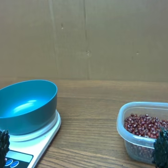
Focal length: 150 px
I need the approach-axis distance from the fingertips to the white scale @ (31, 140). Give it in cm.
about 17.1cm
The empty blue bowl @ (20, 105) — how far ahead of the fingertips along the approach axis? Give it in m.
about 0.281m
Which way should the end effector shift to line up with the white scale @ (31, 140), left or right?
left
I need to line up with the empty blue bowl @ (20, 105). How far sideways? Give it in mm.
left 175mm
